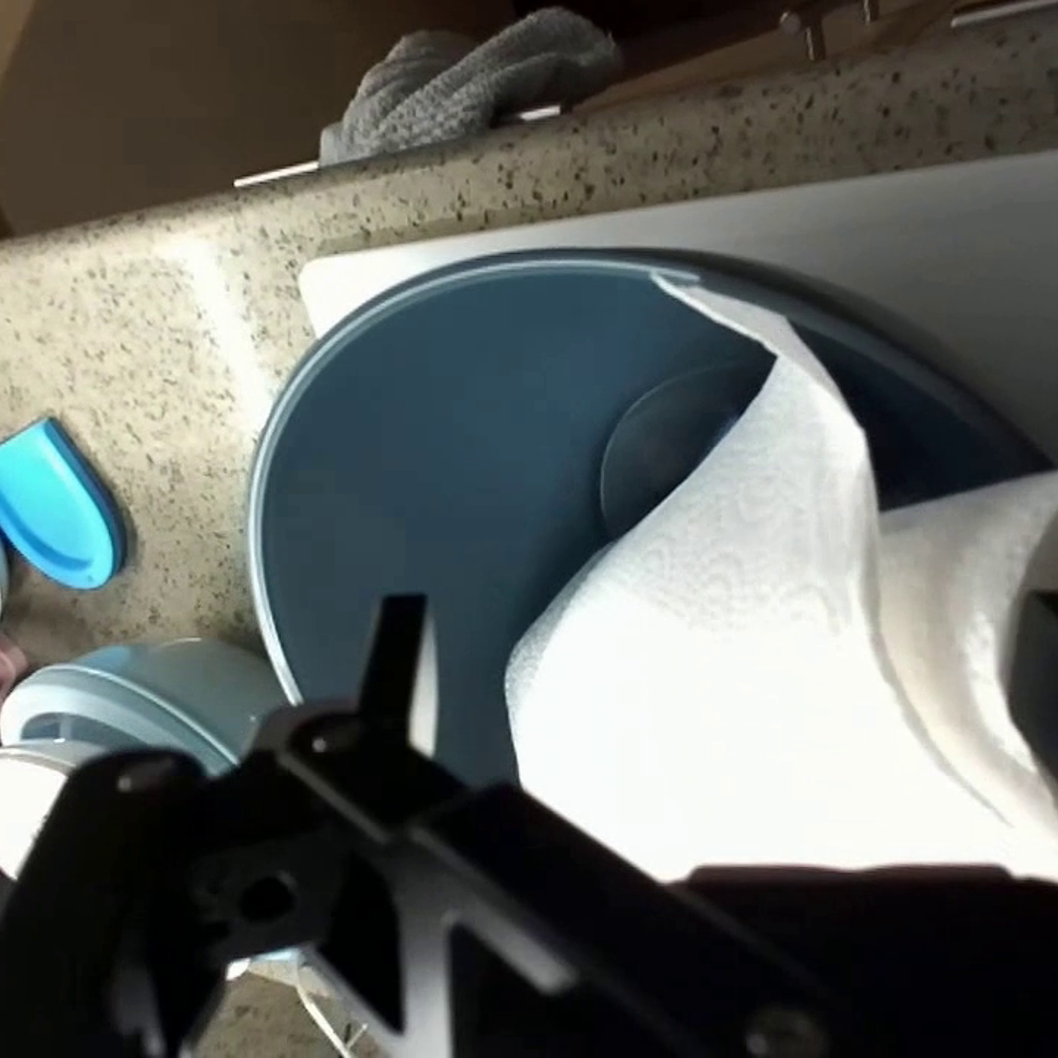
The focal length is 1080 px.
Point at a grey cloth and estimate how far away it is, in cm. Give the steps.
Location: (447, 83)
Edge pixels: (350, 103), (617, 48)
Apparent size = √((617 - 350)² + (103 - 48)²) = 273 px
True size ≈ 13.8 cm
Distance from the camera = focal length · true size / apparent size = 1080 · 13.8 / 273 = 54.6 cm
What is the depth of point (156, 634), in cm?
69.1
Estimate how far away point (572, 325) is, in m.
0.350
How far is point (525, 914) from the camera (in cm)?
8.3
